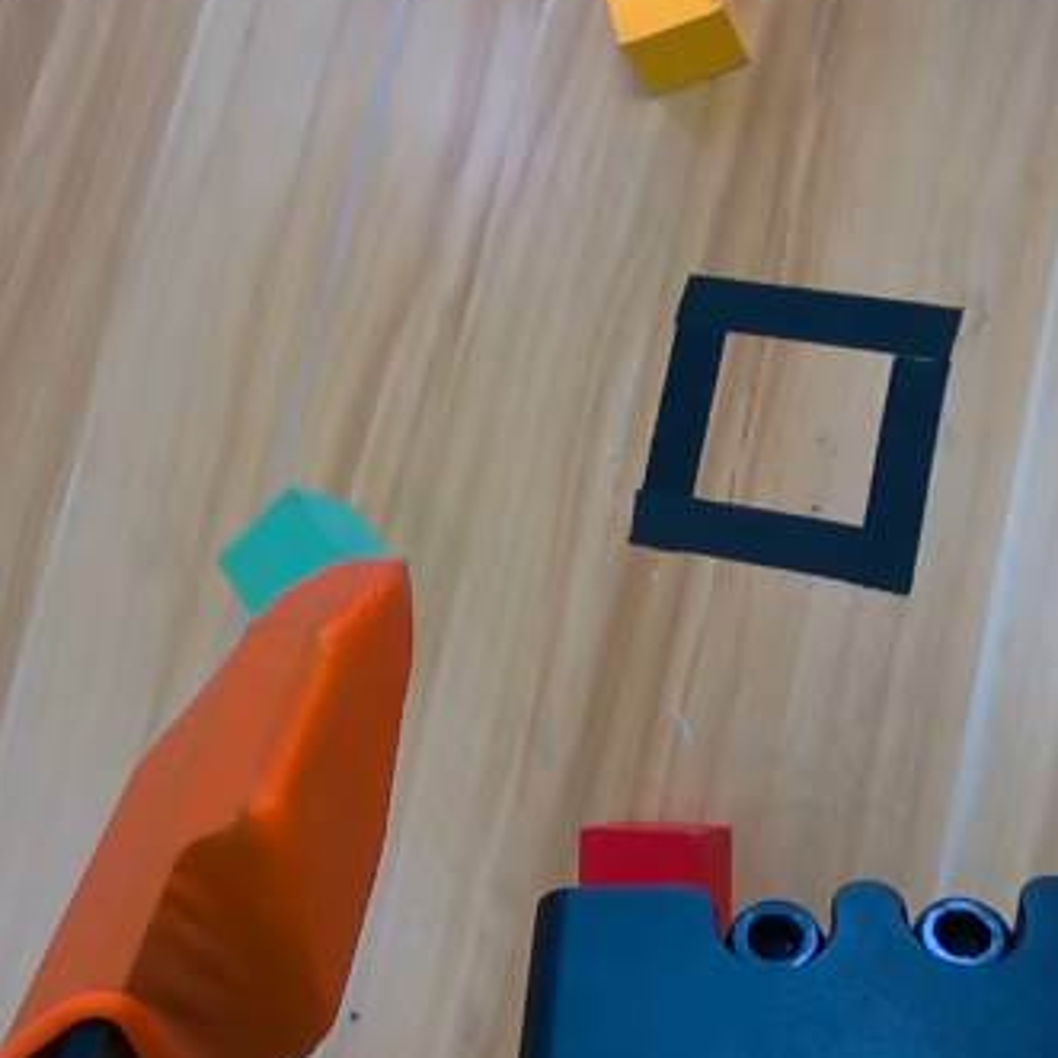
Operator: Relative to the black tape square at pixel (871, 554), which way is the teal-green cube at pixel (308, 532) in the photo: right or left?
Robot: left
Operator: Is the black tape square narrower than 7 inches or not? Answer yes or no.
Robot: Yes
